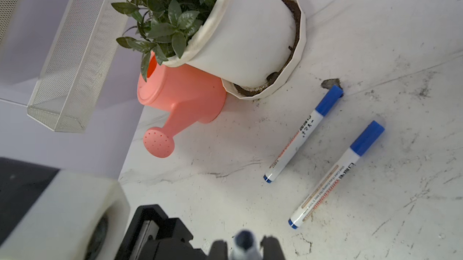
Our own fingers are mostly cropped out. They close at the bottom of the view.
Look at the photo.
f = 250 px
Prompt: Determine the left-right offset of the blue cap at 366,139 from the fingertips. Tell me briefly.
Response: For the blue cap at 366,139: 11.8cm to the right.

Prompt: Determine the left-right offset of the coral plastic watering can from the fingertips. Tell me briefly.
Response: For the coral plastic watering can: 9.4cm to the left.

Prompt: Determine the left-right offset of the blue-ended pen at 334,95 from the fingertips. Tell me briefly.
Response: For the blue-ended pen at 334,95: 10.0cm to the right.

